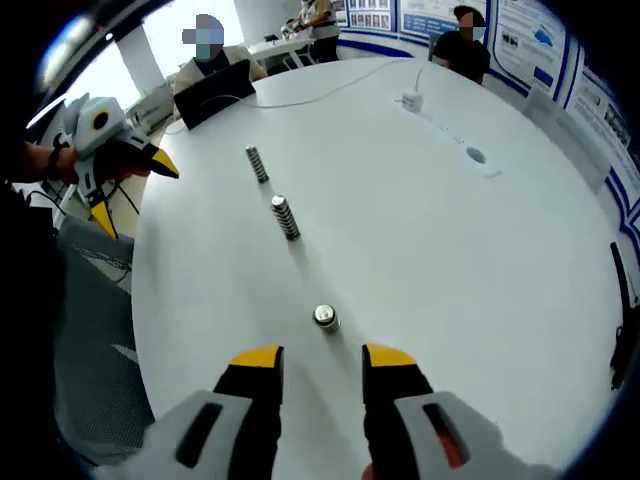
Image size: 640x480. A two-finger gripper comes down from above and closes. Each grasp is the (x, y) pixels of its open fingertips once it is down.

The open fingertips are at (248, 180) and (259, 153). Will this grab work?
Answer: Yes

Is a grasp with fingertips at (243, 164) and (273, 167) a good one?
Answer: Yes

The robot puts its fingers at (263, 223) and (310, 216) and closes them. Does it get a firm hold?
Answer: Yes

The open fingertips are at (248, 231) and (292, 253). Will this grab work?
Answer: No

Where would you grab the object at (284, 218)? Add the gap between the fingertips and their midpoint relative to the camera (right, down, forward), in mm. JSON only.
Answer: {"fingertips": [[269, 229], [303, 213]], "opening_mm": 36, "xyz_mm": [-36, -26, 201]}

